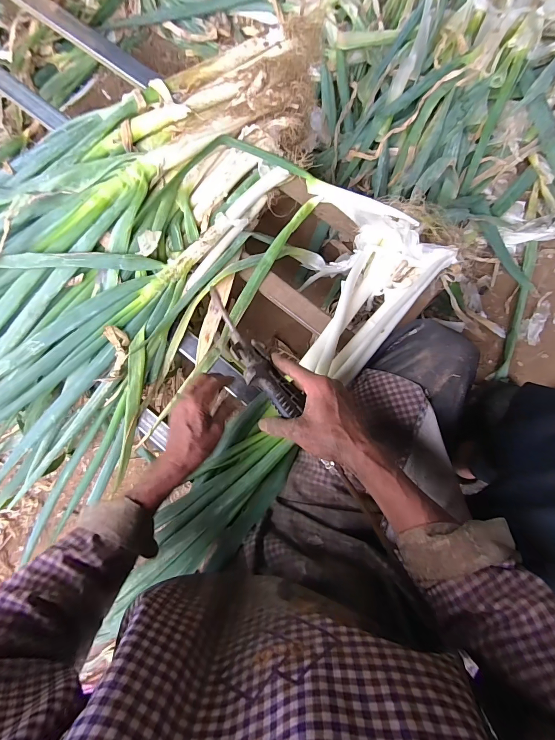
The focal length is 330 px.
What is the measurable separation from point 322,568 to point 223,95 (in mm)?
761

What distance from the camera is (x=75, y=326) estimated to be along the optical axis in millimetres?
553

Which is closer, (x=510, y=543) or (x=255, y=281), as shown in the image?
(x=510, y=543)

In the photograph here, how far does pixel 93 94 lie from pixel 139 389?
3.072 ft

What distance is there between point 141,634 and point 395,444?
0.338 metres

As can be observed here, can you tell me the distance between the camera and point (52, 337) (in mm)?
552

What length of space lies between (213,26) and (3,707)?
1324mm

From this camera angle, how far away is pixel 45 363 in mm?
564

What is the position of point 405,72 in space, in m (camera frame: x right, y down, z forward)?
(0.290, -0.673, 0.752)

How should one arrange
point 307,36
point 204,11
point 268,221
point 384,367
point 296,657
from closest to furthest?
1. point 296,657
2. point 384,367
3. point 307,36
4. point 268,221
5. point 204,11

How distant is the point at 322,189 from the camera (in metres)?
0.584

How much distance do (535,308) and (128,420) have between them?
93.2 cm

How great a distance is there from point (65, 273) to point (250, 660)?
0.583 meters

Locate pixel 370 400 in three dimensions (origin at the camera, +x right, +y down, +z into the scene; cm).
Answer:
(12.9, 4.3, 46.1)

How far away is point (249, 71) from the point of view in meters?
0.584

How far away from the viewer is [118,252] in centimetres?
55.3

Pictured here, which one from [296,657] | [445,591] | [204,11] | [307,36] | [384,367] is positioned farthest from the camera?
[204,11]

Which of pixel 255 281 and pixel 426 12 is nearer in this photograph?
pixel 255 281

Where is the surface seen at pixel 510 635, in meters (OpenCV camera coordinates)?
(0.187, 0.214, 0.267)

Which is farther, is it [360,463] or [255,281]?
[255,281]

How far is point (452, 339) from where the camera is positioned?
0.470m

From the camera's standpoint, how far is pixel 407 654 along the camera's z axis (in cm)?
22.5

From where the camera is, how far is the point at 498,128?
0.783 metres
